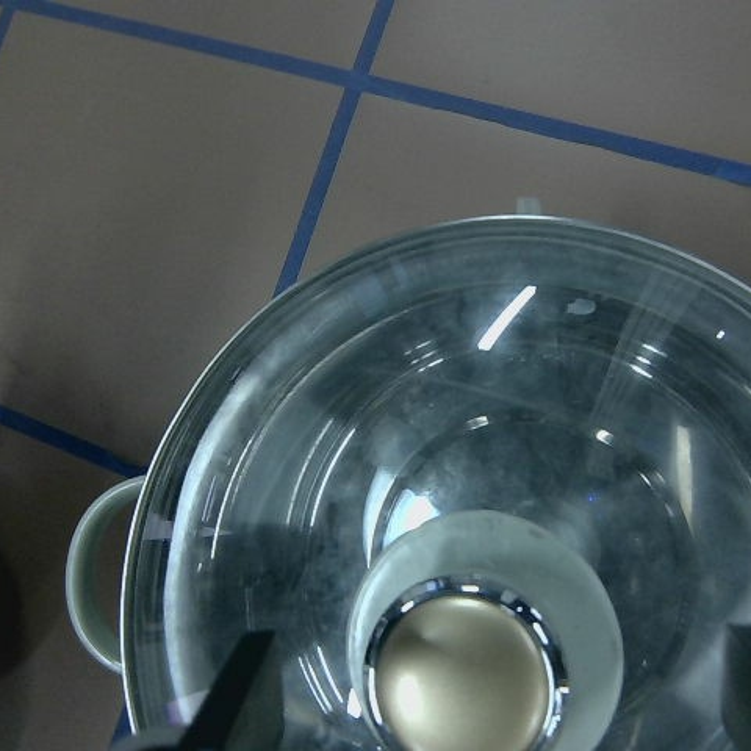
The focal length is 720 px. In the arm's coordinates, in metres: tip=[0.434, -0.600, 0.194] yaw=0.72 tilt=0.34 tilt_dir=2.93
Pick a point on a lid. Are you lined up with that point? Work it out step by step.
Lid: at (477, 313)
Where the gripper would land: (496, 642)
Error right in the image ≈ -0.014 m
Error up in the image ≈ 0.095 m
Image right, in the arm's axes = (cos(yaw), sin(yaw)) = (cos(0.72), sin(0.72)) = (0.752, 0.659)
Image up, in the arm's axes = (-sin(yaw), cos(yaw)) = (-0.659, 0.752)
Move = error right × image right + error up × image up = -0.014 × (0.752, 0.659) + 0.095 × (-0.659, 0.752) = (-0.073, 0.062) m
New position = tip + move = (0.434, -0.600) + (-0.073, 0.062) = (0.361, -0.538) m
Length of the move = √((-0.073)² + 0.062²) = 0.096 m
Lined up (within 0.02 m)? 0.096 ≥ 0.02, so no
